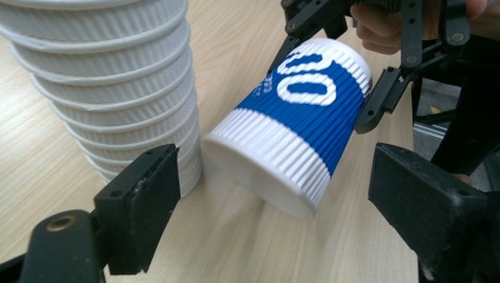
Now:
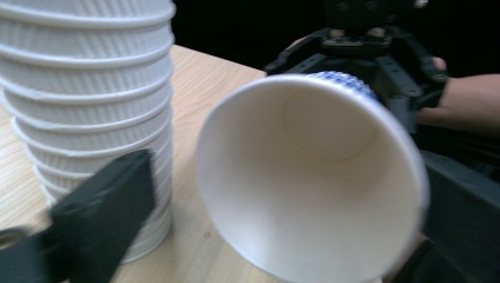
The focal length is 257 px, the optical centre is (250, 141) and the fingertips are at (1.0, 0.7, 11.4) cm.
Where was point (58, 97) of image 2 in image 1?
[62, 46]
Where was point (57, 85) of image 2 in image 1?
[58, 33]
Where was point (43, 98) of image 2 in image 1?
[47, 48]
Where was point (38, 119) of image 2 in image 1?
[50, 72]
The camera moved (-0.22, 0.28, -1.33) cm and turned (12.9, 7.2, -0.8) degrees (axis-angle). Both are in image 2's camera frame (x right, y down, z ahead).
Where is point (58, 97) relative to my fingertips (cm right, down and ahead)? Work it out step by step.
In image 1: (62, 46)
Lens distortion: small
Without the rotation = (62, 46) rotated by (-12.9, -7.2, 0.8) degrees = (22, 98)
Disparity in x = 22 − 58 = -36 px
Pixels from centre = 22 − 250 = -228 px
Depth = (focal length × move right − pixels from centre × move ahead) / disparity = (257 × (-0.22) − (-228) × (-1.33)) / (-36) = (-56.54 − 303.24) / (-36) = -359.78 / (-36) = 10.0 cm
Right of the camera ≈ -7.6 cm
Down from the camera ≈ -1.8 cm
Offset = (right, down, depth) − fingertips = (-7.6, -1.8, 10.0) − (1.0, 0.7, 11.4) = (-8.6, -2.5, -1.4) cm
Would the fingertips close on that exact spot? no
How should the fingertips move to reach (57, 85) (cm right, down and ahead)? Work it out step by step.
In image 1: (58, 33)
Lens distortion: small
Without the rotation = (58, 33) rotated by (-12.9, -7.2, 0.8) degrees = (20, 86)
Disparity in x = 20 − 57 = -37 px
Pixels from centre = 20 − 250 = -230 px
Depth = (focal length × move right − pixels from centre × move ahead) / disparity = (257 × (-0.22) − (-230) × (-1.33)) / (-37) = (-56.54 − 305.9) / (-37) = -362.44 / (-37) = 9.8 cm
Right of the camera = (x − centre x) × depth / focal length = (57 − 250) × 9.8 / 257 = -7.4 cm
Down from the camera = (y − centre y) × depth / focal length = (85 − 141) × 9.8 / 257 = -2.1 cm
Offset = (right, down, depth) − fingertips = (-7.4, -2.1, 9.8) − (1.0, 0.7, 11.4) = (-8.4, -2.8, -1.6) cm
Would the fingertips close on that exact spot? no
